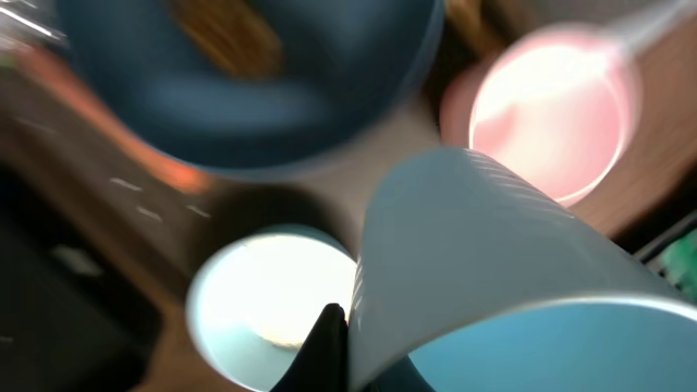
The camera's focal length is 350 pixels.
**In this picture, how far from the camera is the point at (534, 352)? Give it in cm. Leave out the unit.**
9.9

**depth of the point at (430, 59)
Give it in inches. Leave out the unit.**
8.8

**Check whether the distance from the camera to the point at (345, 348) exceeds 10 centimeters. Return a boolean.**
False

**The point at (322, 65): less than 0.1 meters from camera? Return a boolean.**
False

